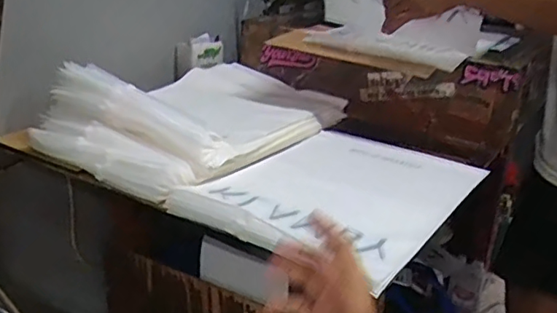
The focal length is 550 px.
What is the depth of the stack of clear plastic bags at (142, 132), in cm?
84.5
